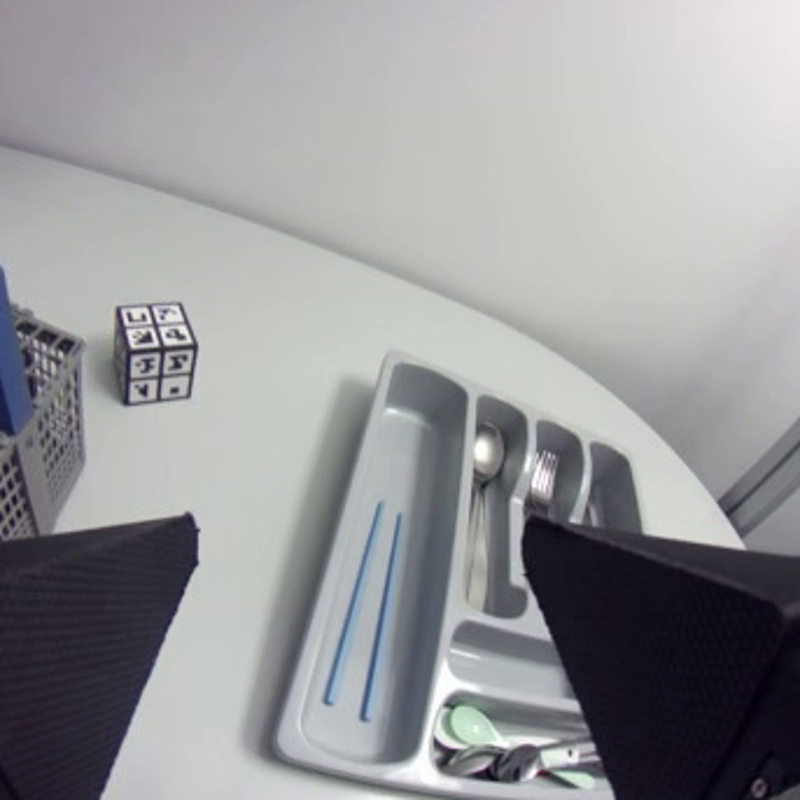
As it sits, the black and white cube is 6.0 cm tall.
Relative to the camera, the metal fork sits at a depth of 49.4 cm.
